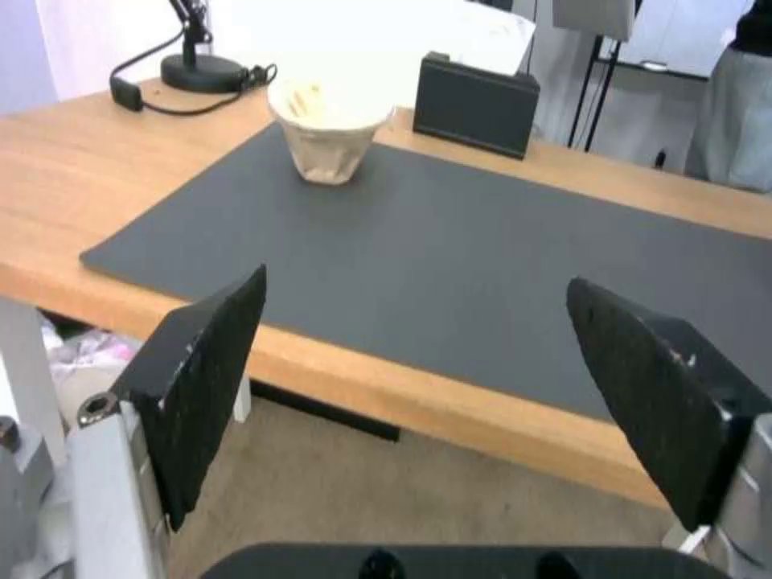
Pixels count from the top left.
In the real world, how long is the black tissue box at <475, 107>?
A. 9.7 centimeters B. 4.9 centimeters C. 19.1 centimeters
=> C
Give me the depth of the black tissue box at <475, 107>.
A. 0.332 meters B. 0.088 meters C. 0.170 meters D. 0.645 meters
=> D
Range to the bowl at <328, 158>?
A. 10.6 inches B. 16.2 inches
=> B
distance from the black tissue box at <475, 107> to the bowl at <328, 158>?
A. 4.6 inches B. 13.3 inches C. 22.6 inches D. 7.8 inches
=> B
